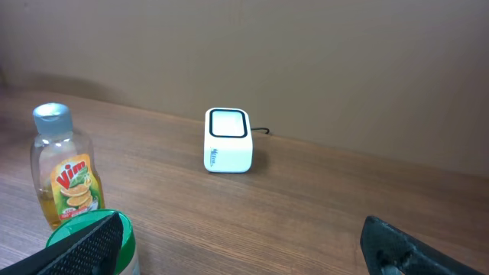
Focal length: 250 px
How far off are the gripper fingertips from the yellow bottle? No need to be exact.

258mm in a straight line.

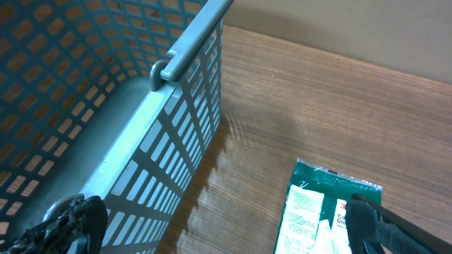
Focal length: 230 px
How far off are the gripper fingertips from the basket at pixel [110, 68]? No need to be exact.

435mm in a straight line.

